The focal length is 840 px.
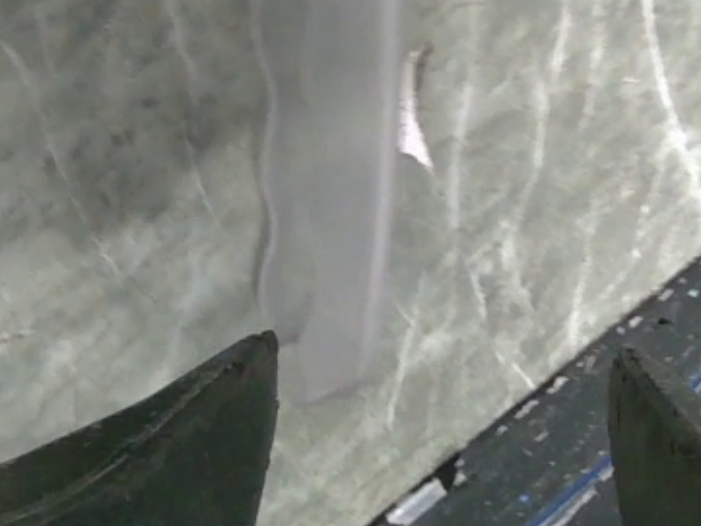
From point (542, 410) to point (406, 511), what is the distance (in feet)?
0.191

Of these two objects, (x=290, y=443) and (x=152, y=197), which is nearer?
(x=152, y=197)

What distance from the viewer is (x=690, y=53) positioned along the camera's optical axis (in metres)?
0.243

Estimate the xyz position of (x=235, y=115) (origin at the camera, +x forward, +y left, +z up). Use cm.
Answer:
(18.0, 2.3, 3.1)

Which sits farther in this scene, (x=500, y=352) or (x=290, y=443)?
(x=500, y=352)

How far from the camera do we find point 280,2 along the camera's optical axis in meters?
0.173

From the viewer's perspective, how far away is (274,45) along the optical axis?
0.177 m

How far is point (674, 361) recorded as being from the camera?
318 millimetres

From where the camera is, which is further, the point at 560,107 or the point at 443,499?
the point at 443,499

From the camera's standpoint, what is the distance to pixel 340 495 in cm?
25.3

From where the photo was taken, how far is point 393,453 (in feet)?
0.839

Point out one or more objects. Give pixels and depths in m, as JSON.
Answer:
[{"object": "blurred translucent strip", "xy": [336, 136], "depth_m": 0.194}]

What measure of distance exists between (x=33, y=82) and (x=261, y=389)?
69 mm

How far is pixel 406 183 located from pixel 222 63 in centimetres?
5.8

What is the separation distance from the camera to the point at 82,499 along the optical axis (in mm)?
83

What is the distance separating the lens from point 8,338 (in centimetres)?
17.8

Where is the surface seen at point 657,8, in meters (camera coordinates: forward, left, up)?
(0.227, -0.087, 0.072)

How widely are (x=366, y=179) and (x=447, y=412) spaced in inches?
3.60
